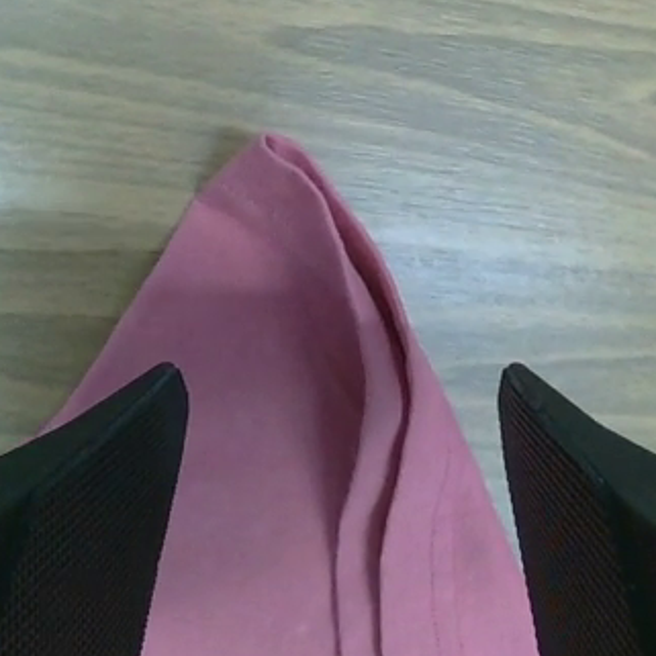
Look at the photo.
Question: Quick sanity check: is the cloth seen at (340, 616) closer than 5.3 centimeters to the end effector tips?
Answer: nope

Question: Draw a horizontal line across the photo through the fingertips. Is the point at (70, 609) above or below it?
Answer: below

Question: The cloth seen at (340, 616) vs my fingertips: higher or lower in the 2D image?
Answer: lower

